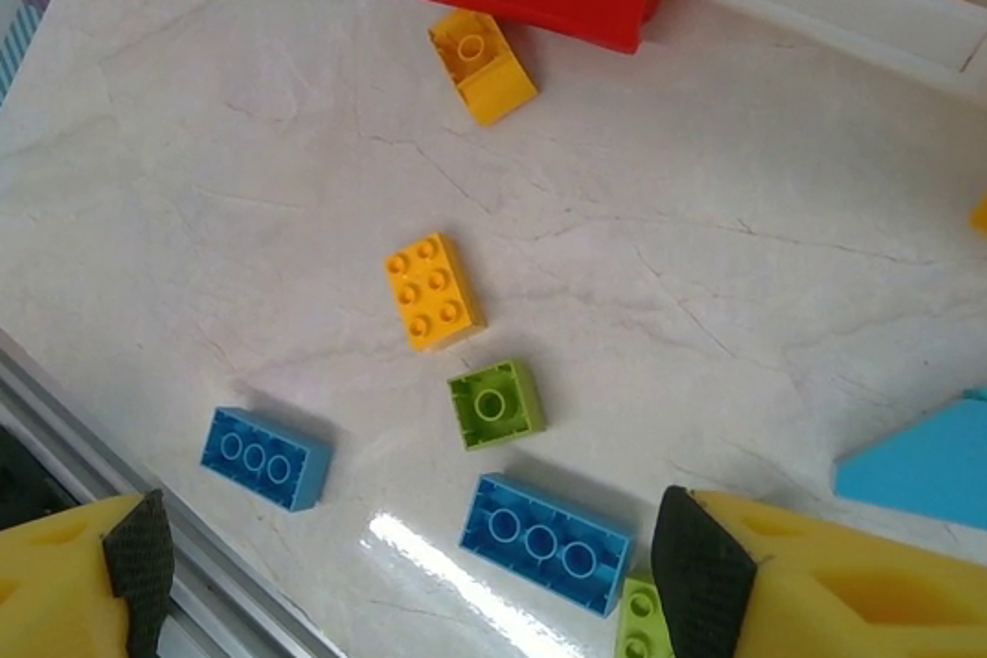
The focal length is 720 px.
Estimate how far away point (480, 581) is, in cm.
31.5
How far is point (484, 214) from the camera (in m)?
0.349
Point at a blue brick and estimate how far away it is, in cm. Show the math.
Position in the image: (557, 544)
Opposite edges: (471, 507), (624, 576)
Apparent size = √((624 - 471)² + (576 - 507)²) = 168 px
True size ≈ 6.5 cm
Depth = focal length × true size / apparent size = 720 × 6.5 / 168 = 27.9 cm
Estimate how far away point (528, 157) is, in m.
0.344
